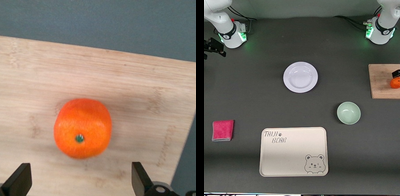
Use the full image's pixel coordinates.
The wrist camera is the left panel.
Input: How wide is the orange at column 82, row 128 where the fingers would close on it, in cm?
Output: 6.4 centimetres
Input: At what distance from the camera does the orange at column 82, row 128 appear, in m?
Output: Roughly 0.176 metres from the viewpoint.
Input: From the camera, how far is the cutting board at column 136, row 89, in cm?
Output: Around 21.9 centimetres.
